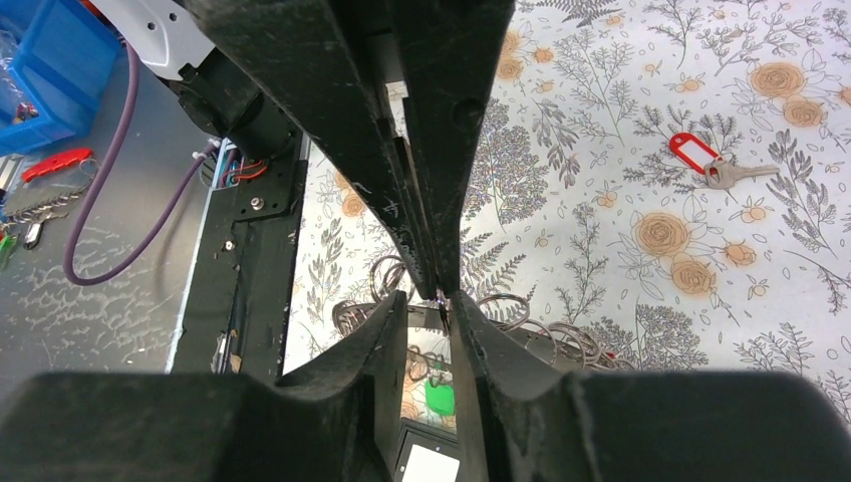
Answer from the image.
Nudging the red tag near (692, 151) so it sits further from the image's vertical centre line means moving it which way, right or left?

right

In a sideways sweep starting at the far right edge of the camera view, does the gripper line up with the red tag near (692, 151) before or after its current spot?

before

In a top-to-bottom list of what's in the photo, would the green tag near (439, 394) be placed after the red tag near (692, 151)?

yes

